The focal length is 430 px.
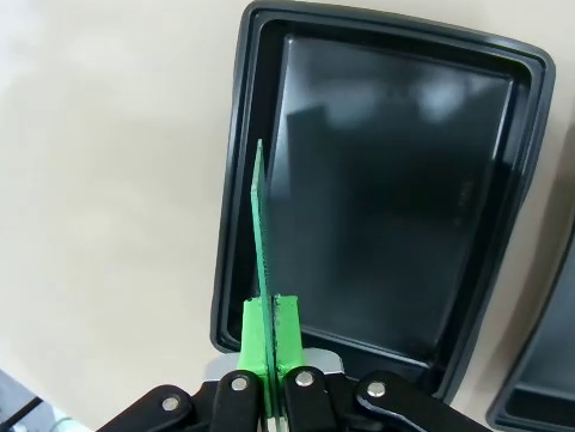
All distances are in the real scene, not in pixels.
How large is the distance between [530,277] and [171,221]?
0.211 meters

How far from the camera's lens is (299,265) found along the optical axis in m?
0.240

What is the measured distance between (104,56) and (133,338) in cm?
20.2

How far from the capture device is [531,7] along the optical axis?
16.6 centimetres

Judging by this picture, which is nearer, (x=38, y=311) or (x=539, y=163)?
(x=539, y=163)

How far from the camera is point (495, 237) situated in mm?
182

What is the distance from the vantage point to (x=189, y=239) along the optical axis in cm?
26.3

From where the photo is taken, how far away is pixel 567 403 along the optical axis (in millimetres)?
203

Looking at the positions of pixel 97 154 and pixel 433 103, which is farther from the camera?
pixel 97 154

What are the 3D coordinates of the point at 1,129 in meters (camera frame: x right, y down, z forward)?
(-0.237, -0.071, 0.300)

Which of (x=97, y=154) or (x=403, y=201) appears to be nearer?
(x=403, y=201)

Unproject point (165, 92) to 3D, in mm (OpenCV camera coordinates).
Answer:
(-72, -72, 241)

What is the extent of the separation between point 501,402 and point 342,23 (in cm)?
20.2

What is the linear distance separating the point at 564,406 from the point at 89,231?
33.6cm

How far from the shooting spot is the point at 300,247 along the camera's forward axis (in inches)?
9.32

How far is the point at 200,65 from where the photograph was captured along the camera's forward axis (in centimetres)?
23.0

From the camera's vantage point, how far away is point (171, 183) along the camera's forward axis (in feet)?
0.841
